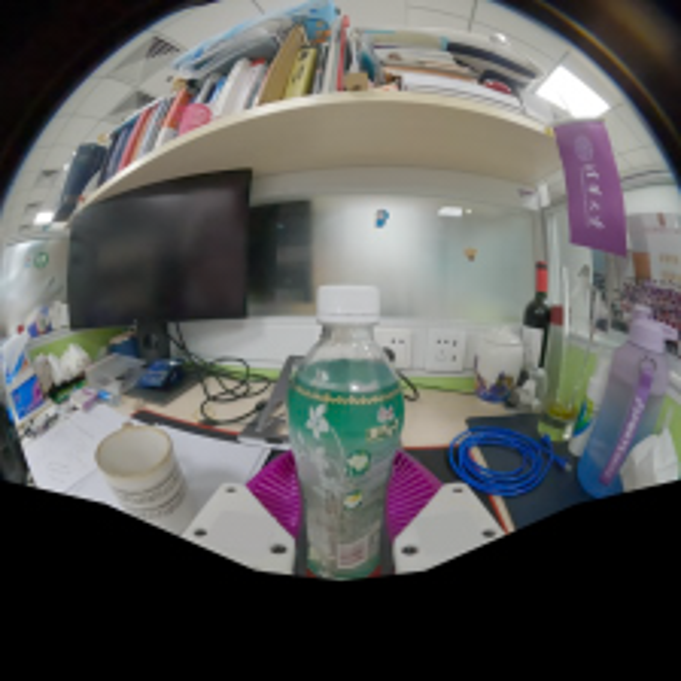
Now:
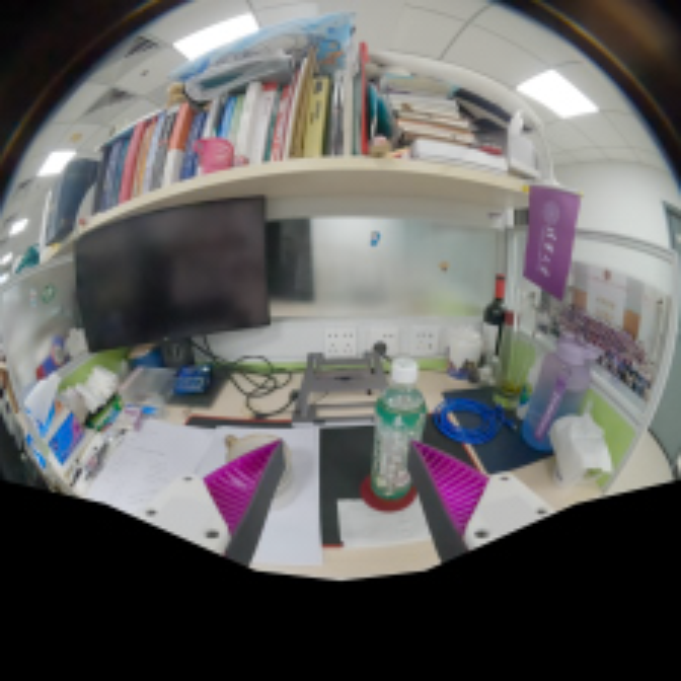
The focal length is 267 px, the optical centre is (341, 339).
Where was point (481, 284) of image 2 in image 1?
[519, 282]
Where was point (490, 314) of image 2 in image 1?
[532, 315]
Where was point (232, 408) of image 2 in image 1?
[185, 410]
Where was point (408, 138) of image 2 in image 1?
[397, 80]
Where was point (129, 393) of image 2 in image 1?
[93, 375]
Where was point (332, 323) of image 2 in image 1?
hidden
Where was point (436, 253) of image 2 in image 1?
[459, 238]
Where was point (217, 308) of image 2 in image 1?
[189, 292]
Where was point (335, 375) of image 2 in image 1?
hidden
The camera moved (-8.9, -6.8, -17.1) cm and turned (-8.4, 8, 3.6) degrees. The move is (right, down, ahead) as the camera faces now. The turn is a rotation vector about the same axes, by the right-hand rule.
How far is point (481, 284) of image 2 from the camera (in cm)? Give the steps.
Same point in image 1: (519, 282)
Lens distortion: too large to triangulate
Estimated depth ≈ 67.7 cm
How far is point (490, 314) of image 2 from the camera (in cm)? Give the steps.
Same point in image 1: (532, 315)
Lens distortion: too large to triangulate
Estimated depth ≈ 62.5 cm
